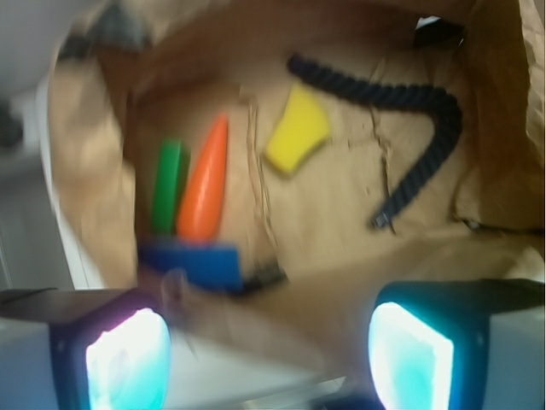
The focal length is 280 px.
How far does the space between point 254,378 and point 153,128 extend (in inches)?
8.65

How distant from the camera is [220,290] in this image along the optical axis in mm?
206

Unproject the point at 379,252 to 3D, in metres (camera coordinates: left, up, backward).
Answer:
(-0.097, -0.035, -0.226)

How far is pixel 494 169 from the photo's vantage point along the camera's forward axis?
0.187 meters

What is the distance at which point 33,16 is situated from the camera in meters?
0.223

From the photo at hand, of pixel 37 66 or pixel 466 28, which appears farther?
pixel 37 66

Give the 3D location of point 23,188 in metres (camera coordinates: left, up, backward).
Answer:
(0.213, 0.019, -0.238)

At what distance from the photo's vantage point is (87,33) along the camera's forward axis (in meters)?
0.112

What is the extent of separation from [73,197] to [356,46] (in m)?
0.225

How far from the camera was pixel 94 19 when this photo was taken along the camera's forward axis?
0.379 feet

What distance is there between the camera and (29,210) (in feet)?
0.783

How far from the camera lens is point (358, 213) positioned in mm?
229

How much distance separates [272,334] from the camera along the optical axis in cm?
10.2

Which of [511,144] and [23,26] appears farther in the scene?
[23,26]

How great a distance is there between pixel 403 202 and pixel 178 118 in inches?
7.35

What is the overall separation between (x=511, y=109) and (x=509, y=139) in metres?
0.019

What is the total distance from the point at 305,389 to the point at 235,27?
11.29 inches

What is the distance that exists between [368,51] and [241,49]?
0.333 feet

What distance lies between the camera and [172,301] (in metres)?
0.104

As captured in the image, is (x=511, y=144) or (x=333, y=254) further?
(x=333, y=254)

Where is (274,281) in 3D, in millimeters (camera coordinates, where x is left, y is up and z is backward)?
(-12, -57, -221)
